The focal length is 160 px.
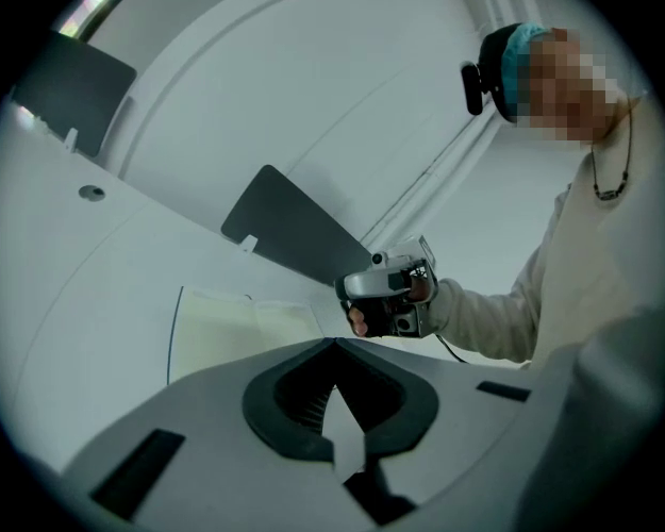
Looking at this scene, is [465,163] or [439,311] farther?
[465,163]

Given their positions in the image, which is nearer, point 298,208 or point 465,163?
point 298,208

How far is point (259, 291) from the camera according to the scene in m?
0.44

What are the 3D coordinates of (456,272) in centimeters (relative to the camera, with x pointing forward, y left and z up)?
(83.2, -75.4, -4.3)

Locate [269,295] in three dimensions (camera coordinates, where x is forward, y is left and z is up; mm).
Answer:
(460, 188, -88)

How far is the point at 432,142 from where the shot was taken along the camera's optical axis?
0.73 metres

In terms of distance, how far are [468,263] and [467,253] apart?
63mm

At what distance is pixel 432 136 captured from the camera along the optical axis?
0.71 metres

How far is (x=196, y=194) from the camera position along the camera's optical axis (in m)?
0.42

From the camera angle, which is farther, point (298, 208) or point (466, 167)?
point (466, 167)

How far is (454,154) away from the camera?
768 mm

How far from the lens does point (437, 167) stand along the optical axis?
79.1cm

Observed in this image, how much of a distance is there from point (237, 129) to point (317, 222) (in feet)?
1.38

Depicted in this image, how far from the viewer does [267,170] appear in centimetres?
38.9

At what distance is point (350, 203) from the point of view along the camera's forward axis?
0.76 meters

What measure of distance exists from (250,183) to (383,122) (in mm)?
652

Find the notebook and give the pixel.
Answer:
(222, 330)

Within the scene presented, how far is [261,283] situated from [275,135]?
502mm
